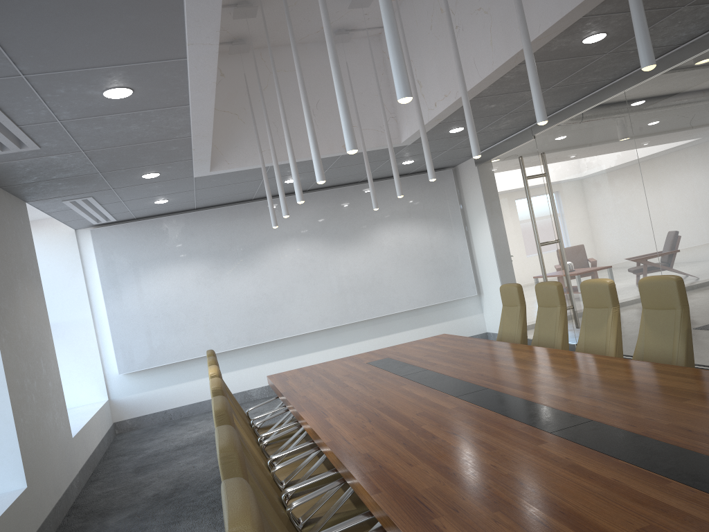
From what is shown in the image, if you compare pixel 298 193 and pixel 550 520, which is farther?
pixel 298 193

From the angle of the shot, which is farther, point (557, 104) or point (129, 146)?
point (557, 104)

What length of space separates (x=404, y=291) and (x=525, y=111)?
4457 mm

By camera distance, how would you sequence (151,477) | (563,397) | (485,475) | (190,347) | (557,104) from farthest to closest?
(190,347)
(557,104)
(151,477)
(563,397)
(485,475)

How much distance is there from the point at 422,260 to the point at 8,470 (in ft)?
25.5

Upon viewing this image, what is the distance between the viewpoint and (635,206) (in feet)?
24.2

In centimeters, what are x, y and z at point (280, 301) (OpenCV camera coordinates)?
(-131, 63, 1089)

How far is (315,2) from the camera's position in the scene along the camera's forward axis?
699cm

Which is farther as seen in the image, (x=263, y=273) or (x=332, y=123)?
(x=263, y=273)

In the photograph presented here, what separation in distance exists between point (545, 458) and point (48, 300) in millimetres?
9401

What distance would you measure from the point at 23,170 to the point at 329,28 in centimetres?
381

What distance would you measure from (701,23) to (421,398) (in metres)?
4.31

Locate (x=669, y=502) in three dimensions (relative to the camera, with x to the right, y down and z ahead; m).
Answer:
(1.12, 0.84, 2.18)

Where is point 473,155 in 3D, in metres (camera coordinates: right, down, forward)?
(0.98, -0.91, 5.03)

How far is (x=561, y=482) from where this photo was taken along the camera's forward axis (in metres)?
2.54

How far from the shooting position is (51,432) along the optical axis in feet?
21.5

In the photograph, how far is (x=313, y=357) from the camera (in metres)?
11.2

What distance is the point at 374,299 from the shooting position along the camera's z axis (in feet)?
37.1

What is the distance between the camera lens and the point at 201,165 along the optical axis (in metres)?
7.30

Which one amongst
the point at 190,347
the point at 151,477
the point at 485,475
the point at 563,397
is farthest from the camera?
the point at 190,347

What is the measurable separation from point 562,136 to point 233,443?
7482 mm

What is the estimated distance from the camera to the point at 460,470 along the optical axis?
2.91 metres

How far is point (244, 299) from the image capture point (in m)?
10.7
